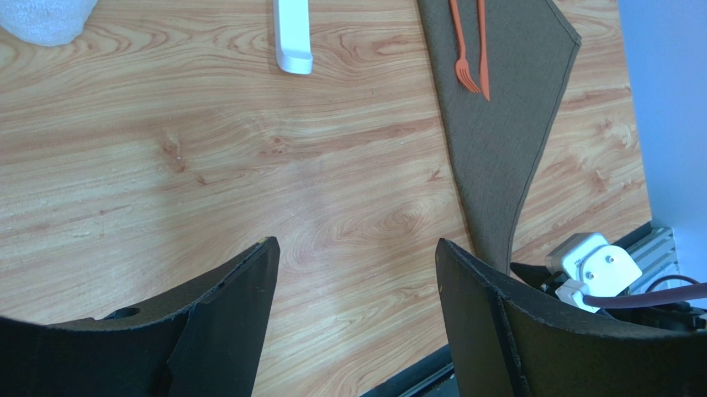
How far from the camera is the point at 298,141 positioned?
13.92 inches

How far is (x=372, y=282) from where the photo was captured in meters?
0.390

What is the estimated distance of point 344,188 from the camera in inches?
14.83

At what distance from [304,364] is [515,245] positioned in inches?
12.87

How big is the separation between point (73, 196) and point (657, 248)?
0.911 metres

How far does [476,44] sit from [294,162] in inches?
11.86

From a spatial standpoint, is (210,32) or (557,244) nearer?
(210,32)

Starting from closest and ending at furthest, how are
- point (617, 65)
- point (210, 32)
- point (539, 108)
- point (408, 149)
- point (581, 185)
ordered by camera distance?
1. point (210, 32)
2. point (408, 149)
3. point (539, 108)
4. point (581, 185)
5. point (617, 65)

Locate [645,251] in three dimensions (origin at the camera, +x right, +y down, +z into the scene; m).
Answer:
(0.544, 0.094, 0.671)

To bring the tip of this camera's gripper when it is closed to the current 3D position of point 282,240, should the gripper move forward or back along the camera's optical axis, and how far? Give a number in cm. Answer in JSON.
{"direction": "forward", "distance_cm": 19.5}

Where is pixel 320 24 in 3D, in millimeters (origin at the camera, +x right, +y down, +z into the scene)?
(-39, -183, 367)

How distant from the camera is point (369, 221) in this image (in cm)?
39.0

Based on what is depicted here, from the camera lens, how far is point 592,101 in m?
0.602

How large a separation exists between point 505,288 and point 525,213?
467 millimetres

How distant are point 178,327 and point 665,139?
0.880m

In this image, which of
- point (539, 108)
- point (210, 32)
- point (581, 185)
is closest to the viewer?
point (210, 32)

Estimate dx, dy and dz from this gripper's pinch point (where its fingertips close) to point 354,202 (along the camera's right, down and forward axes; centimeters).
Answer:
(-0.4, -1.8, 23.2)

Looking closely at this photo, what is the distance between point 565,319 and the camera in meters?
0.069

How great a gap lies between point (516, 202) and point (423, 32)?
0.260m

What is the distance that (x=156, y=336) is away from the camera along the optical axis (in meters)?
0.060

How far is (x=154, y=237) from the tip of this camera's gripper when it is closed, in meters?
0.220

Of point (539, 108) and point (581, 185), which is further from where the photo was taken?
point (581, 185)

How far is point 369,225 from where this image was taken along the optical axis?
39.0cm

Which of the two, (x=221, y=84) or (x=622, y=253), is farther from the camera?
(x=221, y=84)

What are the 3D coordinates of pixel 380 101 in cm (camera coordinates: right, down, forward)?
(2.4, -11.2, 39.9)

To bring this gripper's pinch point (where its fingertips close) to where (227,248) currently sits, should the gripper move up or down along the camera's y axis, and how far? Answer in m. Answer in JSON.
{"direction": "down", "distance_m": 0.023}

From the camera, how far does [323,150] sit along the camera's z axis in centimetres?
36.6
